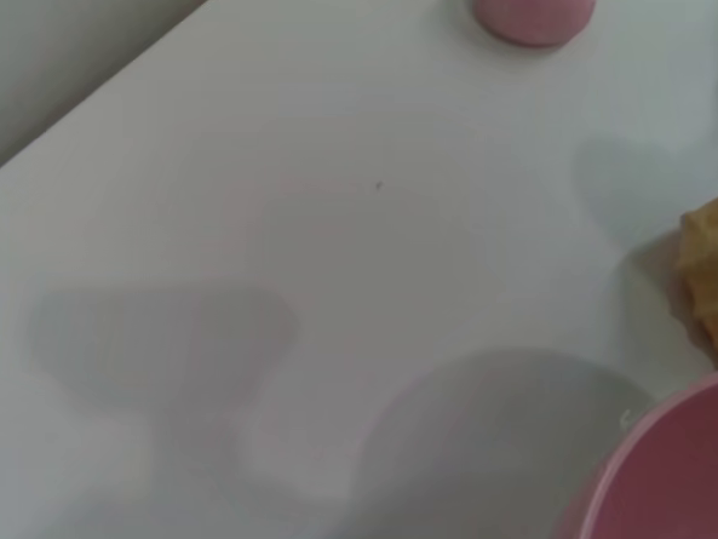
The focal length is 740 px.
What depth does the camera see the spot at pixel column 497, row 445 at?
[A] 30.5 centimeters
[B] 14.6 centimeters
A
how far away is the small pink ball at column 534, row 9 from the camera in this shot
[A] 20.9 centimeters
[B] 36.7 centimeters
B
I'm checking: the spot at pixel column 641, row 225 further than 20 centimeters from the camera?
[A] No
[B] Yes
B
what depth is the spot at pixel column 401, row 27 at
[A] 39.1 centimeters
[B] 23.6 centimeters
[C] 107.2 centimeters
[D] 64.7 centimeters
A
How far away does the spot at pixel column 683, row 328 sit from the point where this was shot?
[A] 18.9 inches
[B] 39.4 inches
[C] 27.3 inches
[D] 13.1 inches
D
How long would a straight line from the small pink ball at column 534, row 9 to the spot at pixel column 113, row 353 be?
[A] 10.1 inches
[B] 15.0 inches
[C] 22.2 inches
A
